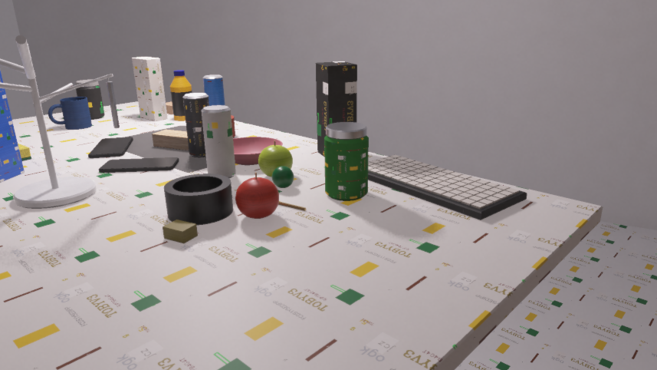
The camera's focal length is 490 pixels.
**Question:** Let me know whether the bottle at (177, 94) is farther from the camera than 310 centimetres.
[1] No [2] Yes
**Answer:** 1

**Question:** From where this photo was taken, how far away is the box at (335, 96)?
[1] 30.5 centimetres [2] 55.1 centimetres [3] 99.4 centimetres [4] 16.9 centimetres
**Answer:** 3

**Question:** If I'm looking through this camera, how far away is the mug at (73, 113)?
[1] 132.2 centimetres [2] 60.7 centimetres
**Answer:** 1

